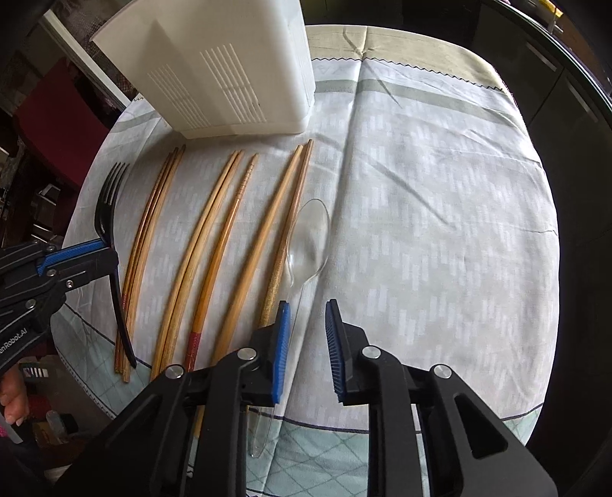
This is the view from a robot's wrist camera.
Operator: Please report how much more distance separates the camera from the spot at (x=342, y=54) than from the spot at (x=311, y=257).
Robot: 0.053 meters
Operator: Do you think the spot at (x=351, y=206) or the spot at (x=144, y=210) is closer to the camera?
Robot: the spot at (x=351, y=206)
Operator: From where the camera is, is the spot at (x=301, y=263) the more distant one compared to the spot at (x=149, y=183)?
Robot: no
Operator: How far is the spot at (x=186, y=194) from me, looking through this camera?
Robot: 0.185 meters
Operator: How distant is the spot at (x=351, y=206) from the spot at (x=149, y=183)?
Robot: 0.203 meters
